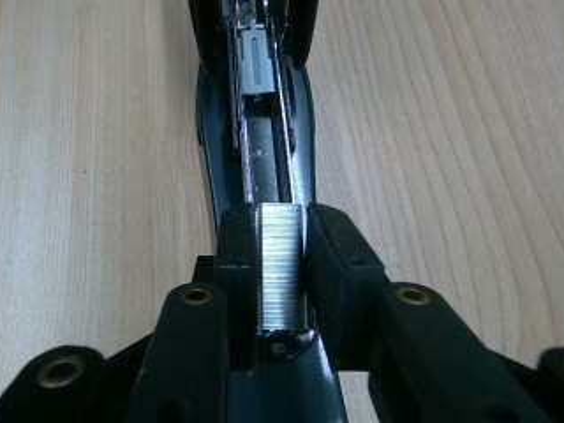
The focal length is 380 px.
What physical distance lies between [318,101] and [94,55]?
11.8 centimetres

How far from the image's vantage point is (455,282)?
16.6cm

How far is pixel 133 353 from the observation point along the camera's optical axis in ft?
0.21

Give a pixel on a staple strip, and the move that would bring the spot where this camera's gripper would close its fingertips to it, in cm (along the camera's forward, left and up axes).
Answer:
[281, 268], offset (-1.5, -0.1, -0.8)

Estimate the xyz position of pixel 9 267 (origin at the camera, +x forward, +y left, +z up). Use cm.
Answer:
(15.4, 11.7, -2.4)

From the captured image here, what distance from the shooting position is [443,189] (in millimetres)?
179

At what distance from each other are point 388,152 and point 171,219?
10.4 cm

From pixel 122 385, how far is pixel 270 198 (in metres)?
0.08

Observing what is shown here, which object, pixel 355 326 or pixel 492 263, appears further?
pixel 492 263

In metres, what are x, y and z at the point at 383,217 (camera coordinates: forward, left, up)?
(0.173, -0.044, -0.003)

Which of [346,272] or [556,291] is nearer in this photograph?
[346,272]

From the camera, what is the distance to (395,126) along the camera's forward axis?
7.42 inches

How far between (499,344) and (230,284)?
0.13 meters

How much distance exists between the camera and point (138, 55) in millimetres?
192

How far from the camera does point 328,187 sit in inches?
6.93

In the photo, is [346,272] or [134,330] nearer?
[346,272]

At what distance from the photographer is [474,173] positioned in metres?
0.18

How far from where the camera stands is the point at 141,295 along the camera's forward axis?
0.15 meters
